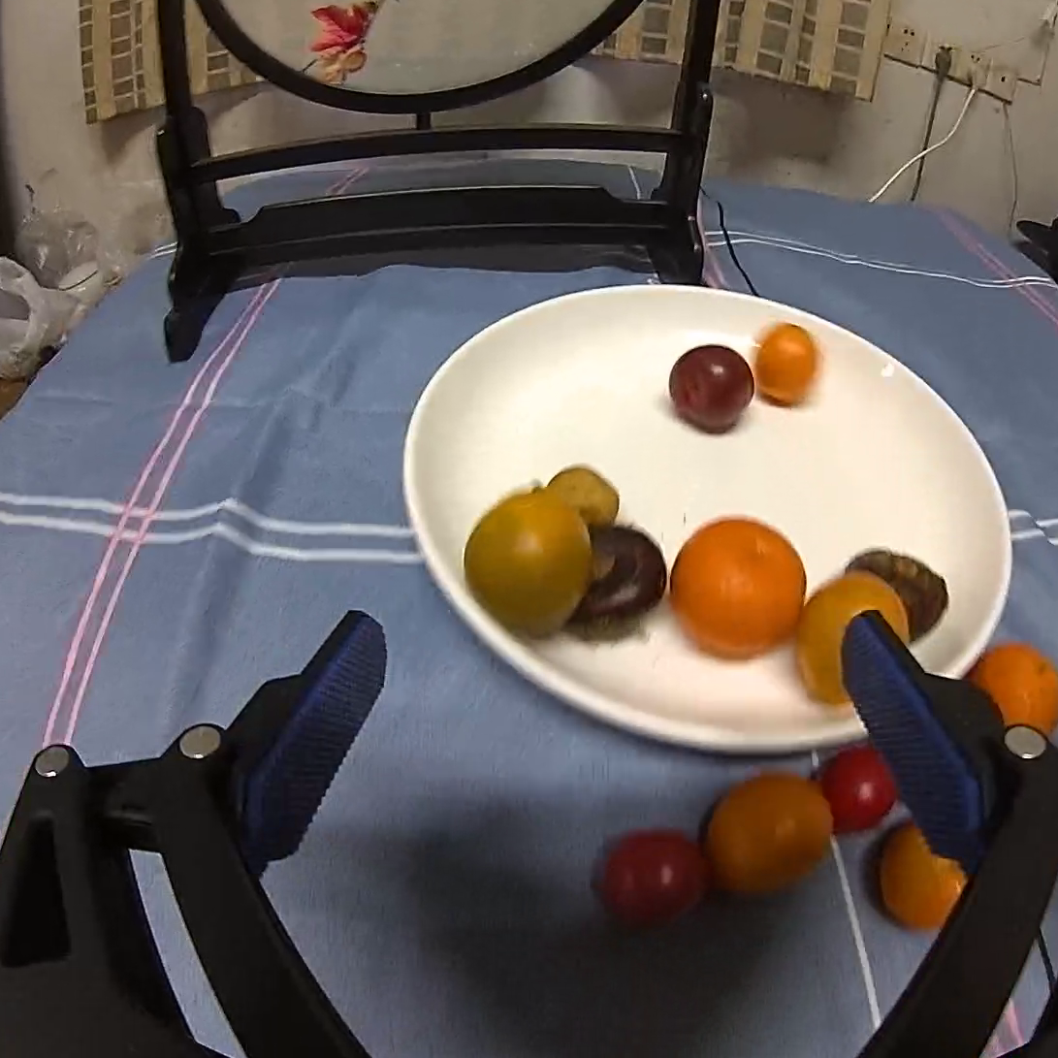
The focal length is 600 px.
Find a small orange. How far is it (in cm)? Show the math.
Pixel: (786, 363)
Endpoints: (779, 405), (793, 324)
Size in pixels = √((793 − 779)² + (405 − 324)²) = 82 px
Actual size ≈ 4.2 cm
Distance = focal length × actual size ÷ size in pixels = 600 × 4.2 ÷ 82 = 30.7 cm
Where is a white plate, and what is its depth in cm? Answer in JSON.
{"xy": [544, 363], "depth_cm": 29.3}
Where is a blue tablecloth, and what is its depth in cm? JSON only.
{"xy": [166, 595], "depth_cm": 18.6}
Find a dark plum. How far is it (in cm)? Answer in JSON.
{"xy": [711, 387], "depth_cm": 26.4}
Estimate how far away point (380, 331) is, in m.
0.328
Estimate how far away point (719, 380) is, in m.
0.263
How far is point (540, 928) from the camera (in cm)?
12.9
